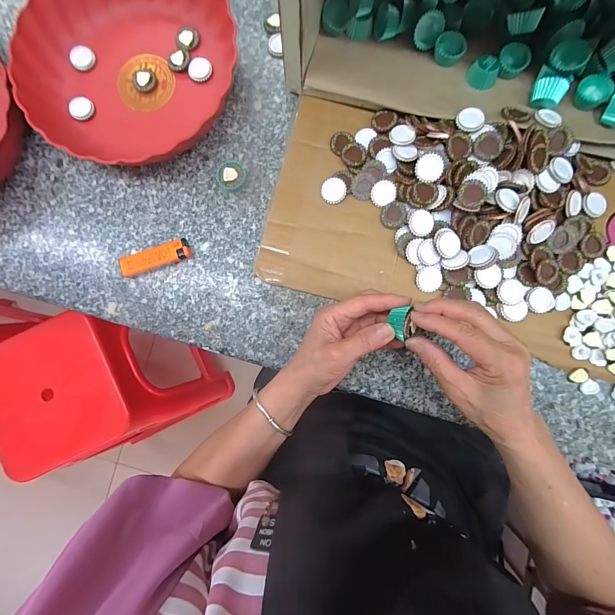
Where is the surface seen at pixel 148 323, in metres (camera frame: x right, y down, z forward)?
(-0.186, 0.019, 0.367)

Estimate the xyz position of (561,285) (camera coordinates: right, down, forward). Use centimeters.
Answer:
(27.7, -2.4, 34.1)

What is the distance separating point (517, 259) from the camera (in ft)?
1.108

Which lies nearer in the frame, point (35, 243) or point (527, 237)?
point (527, 237)

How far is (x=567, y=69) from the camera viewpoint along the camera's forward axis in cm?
32.7

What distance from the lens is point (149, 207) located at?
375 millimetres

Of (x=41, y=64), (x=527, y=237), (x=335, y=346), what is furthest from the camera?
(x=41, y=64)

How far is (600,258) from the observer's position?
1.116ft

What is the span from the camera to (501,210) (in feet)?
1.061

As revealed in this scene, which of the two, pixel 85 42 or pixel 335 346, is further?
pixel 85 42

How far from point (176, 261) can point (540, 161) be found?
1.323ft

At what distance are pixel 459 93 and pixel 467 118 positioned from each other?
4.5cm

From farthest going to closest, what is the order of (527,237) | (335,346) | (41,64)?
(41,64) > (527,237) > (335,346)

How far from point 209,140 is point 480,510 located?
58.0cm

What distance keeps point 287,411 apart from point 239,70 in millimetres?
402

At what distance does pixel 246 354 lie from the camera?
362mm

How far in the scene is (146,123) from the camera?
376 mm

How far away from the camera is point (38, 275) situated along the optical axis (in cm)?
37.6

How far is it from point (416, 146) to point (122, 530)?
0.442m

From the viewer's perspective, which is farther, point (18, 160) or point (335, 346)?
point (18, 160)

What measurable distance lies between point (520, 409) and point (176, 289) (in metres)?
0.360

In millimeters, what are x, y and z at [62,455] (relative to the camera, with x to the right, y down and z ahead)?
(-522, 316, 665)

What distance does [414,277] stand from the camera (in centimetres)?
34.7
